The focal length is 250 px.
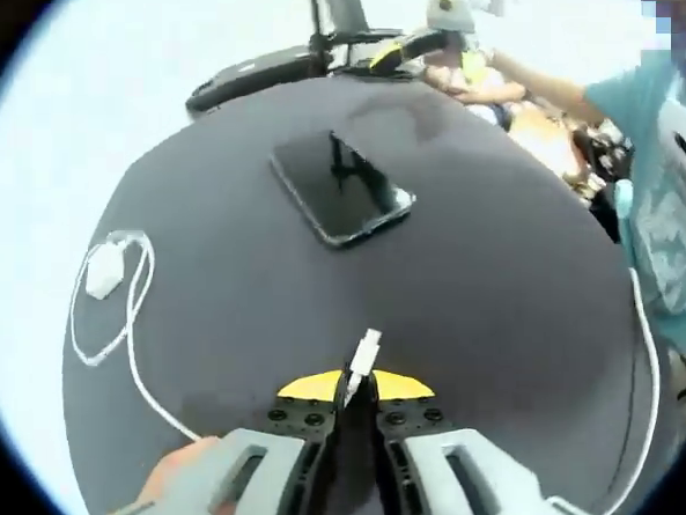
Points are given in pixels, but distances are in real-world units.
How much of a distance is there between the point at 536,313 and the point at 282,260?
183 mm

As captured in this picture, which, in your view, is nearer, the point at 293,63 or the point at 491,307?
the point at 491,307

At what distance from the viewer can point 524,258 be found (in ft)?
0.487

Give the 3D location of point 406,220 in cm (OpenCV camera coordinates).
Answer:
(4.8, -2.8, 18.2)

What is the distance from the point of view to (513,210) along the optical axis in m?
0.176

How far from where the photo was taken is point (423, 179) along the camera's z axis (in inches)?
8.14

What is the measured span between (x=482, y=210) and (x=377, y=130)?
165 millimetres

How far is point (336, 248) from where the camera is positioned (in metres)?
0.174

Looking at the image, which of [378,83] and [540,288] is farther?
[378,83]

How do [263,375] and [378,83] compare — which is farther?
[378,83]

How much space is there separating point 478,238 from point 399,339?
0.321ft

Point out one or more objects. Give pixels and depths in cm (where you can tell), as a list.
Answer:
- dark phone [341, 188]: 20.0 cm
- black bench [498, 286]: 14.0 cm
- white cable plug [366, 353]
- white charger [103, 272]

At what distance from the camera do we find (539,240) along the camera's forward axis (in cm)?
15.6

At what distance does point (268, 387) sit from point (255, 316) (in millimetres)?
48

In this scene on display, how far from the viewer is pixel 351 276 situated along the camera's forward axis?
16.0cm

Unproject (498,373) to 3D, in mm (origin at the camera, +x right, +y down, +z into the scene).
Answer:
(89, 67, 109)

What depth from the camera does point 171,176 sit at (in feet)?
0.962

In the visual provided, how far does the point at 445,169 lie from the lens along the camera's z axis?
0.702 feet
